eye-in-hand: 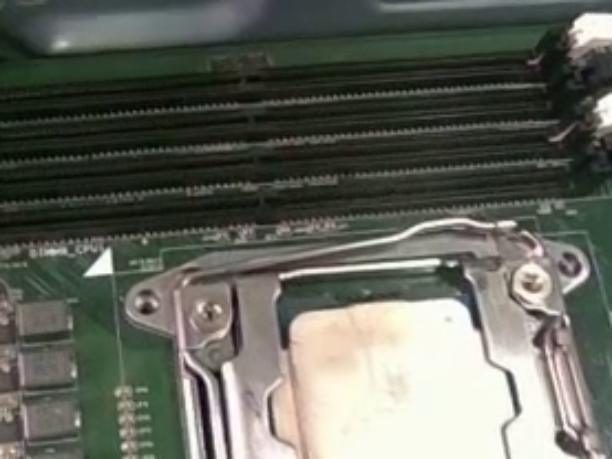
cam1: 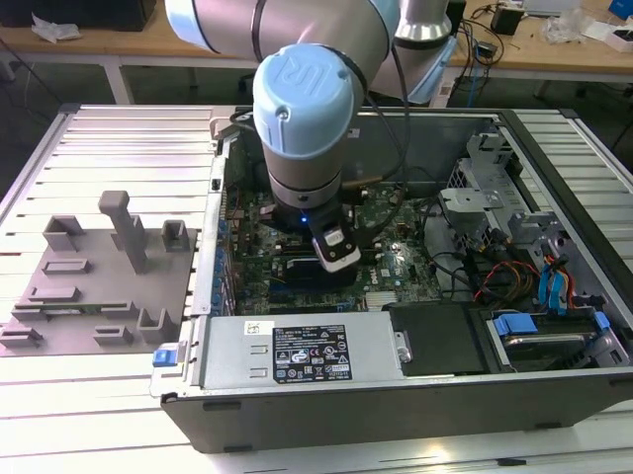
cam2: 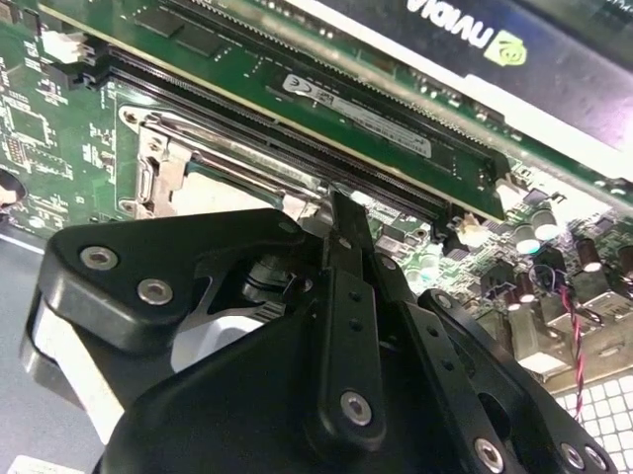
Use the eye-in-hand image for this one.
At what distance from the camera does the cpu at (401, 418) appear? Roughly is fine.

Around 0.18m.

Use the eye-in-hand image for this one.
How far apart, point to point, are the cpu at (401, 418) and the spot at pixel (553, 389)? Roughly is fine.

Around 0.03m.

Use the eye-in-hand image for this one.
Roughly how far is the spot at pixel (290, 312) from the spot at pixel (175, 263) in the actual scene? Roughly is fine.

Around 0.03m.

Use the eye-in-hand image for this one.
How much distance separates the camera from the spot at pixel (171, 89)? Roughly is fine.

Around 0.20m.

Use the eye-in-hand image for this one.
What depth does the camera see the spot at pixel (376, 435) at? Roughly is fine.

Around 0.18m.

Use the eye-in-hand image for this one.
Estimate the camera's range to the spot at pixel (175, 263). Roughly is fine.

Around 0.19m.

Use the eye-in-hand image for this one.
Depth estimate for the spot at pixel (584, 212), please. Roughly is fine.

Around 0.21m.

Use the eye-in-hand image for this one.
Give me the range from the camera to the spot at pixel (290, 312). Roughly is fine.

Around 0.19m.

